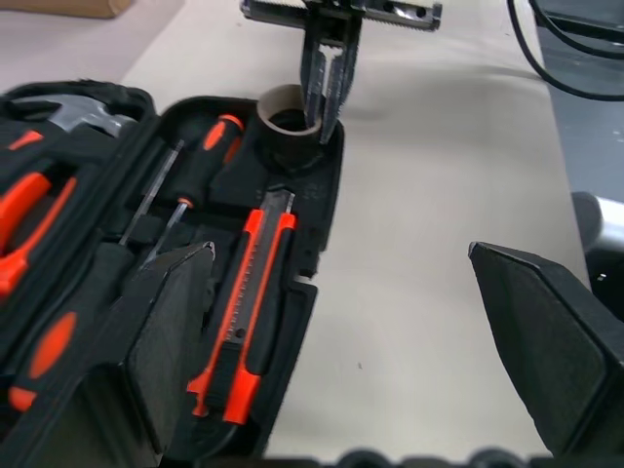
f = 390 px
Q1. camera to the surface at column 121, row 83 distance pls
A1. About 34.9 centimetres.

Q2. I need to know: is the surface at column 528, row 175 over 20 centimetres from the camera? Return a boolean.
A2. True

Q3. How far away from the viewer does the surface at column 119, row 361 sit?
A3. About 5.7 centimetres.

